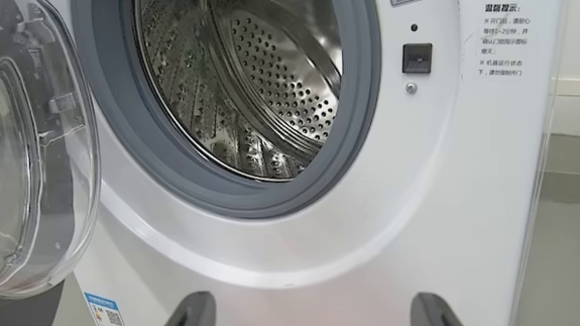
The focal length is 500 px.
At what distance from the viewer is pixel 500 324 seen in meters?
0.44

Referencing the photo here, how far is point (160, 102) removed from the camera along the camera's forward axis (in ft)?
2.17

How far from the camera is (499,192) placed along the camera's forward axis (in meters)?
0.40

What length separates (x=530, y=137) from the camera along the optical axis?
377mm

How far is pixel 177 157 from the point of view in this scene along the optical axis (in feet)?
2.04

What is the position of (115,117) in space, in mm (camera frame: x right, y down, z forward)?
(-204, -50, 600)

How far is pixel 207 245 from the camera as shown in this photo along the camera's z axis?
60.4 cm

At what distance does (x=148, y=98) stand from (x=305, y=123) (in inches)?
13.17

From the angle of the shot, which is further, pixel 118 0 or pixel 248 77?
pixel 248 77

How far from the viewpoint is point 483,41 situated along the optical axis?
0.37 meters

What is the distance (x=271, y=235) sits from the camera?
1.809 ft

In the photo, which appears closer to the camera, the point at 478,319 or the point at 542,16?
the point at 542,16

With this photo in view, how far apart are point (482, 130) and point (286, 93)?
553mm

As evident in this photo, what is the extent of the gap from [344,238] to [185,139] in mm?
265

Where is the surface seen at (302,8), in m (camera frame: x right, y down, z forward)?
(0.017, -0.238, 0.848)

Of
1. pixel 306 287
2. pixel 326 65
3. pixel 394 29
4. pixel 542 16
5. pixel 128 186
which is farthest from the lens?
pixel 326 65

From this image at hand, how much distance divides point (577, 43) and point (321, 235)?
3.200ft

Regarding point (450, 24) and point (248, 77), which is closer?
point (450, 24)

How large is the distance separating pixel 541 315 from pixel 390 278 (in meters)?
0.48

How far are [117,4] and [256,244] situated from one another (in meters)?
0.30

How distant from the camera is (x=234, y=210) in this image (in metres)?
0.57

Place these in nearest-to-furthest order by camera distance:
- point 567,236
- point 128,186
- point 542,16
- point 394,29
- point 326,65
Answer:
point 542,16, point 394,29, point 128,186, point 326,65, point 567,236

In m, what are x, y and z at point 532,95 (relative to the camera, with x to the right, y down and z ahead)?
(0.172, -0.047, 0.368)
